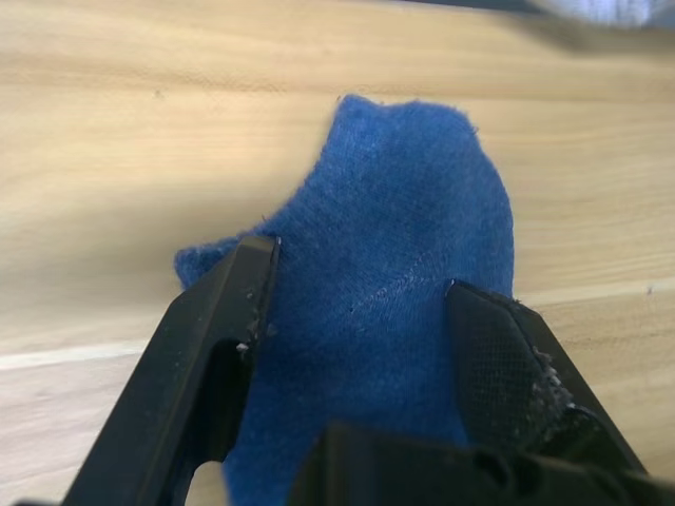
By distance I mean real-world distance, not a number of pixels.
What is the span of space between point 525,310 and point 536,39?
4.24 inches

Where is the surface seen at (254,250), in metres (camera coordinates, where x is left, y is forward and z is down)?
(0.020, 0.098, -0.001)

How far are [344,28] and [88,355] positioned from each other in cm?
12.4

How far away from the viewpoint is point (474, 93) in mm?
132

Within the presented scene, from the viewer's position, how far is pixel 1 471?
0.10 meters

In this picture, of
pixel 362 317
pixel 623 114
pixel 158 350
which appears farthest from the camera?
pixel 623 114

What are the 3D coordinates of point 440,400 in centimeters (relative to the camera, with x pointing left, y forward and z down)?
(-2.6, 10.4, 3.7)

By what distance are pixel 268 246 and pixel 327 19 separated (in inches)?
3.31

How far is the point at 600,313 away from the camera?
0.13 meters

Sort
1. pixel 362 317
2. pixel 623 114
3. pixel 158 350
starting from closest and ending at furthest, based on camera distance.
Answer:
pixel 158 350, pixel 362 317, pixel 623 114

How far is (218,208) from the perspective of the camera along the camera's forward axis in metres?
0.11

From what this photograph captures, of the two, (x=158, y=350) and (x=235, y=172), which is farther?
(x=235, y=172)

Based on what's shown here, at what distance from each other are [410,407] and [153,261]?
7.7 centimetres

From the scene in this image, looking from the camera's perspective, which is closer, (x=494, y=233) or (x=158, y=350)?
(x=158, y=350)

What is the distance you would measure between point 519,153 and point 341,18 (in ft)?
0.24

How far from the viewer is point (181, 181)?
0.387 ft

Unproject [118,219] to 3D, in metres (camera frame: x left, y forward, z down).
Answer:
(0.061, 0.115, -0.009)

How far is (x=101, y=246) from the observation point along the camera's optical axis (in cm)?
11.3

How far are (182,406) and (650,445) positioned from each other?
138mm

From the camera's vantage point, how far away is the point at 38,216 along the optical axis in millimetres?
114

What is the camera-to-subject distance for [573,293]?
0.415 ft

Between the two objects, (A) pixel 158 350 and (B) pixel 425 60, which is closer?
(A) pixel 158 350

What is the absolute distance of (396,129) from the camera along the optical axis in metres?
0.13
